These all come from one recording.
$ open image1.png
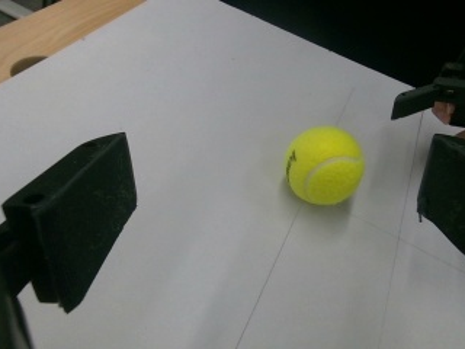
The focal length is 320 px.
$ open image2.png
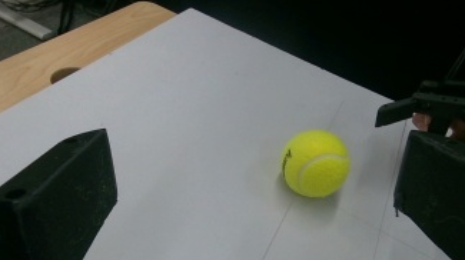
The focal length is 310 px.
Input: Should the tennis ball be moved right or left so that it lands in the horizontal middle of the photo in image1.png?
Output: left
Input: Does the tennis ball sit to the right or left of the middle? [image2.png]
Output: right
